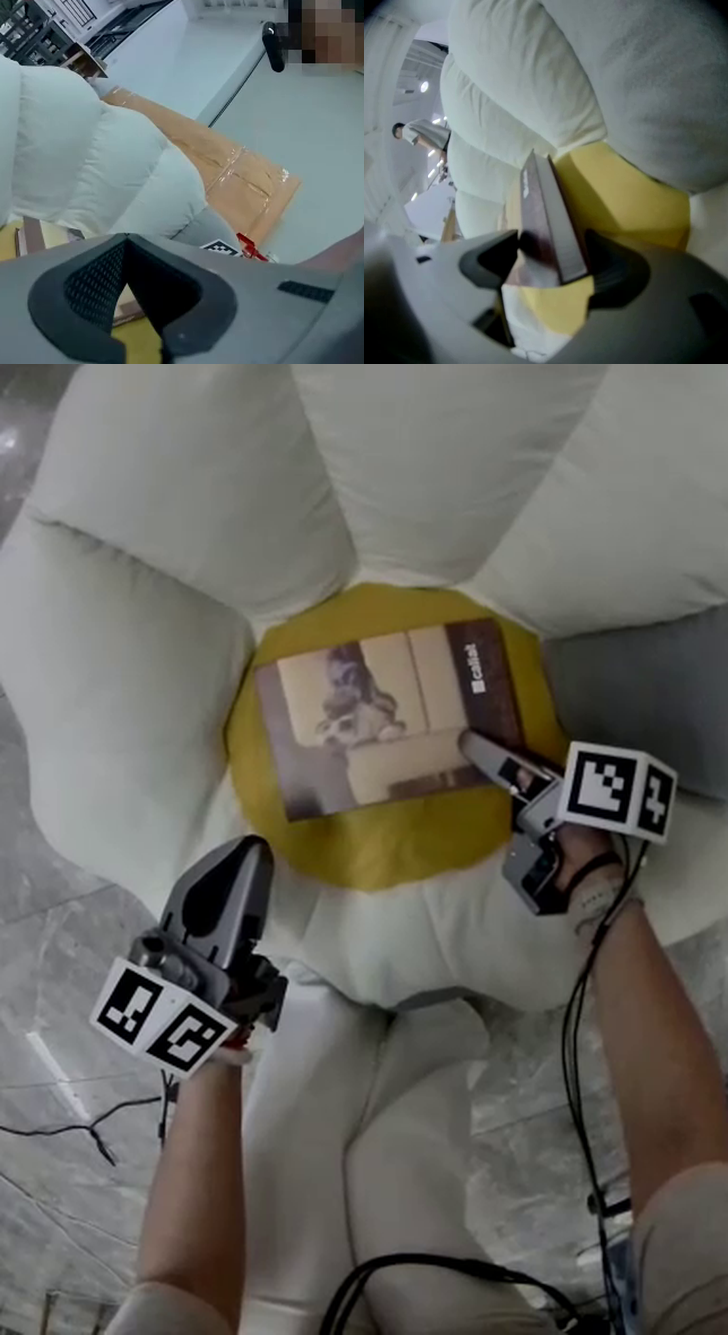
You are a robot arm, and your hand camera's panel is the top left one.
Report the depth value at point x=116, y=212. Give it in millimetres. 391 millimetres
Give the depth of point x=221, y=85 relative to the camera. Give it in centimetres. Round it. 136 centimetres
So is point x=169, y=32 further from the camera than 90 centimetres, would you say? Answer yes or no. Yes
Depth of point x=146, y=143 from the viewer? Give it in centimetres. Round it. 44 centimetres
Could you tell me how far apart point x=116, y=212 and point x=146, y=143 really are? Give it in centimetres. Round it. 19 centimetres
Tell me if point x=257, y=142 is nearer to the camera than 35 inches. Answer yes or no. No
